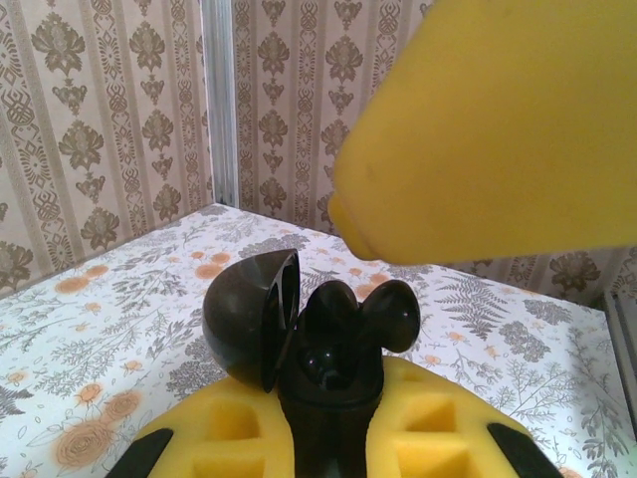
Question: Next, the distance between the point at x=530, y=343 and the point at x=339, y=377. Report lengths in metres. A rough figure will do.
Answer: 0.48 meters

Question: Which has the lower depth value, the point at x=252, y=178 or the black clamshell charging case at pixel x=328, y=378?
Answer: The black clamshell charging case at pixel x=328, y=378

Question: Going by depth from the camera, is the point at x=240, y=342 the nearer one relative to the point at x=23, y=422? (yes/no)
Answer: Yes

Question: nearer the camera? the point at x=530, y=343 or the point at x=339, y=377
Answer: The point at x=339, y=377

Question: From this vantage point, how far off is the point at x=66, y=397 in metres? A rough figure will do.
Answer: 0.37 meters

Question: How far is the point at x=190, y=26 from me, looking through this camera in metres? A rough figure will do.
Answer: 0.69 meters

